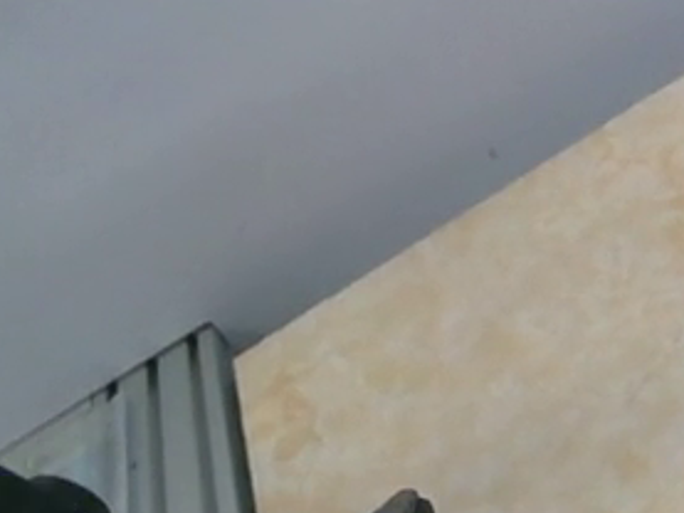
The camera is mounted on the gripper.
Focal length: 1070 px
Q: Find the depth of the surface at column 537, row 324.
A: Approximately 53.3 centimeters.
Q: the surface at column 166, row 496 further than 40 centimeters from cam
(Y/N)
A: Y.
Q: Estimate the camera's range to the surface at column 401, row 228.
A: Approximately 70.7 centimeters.
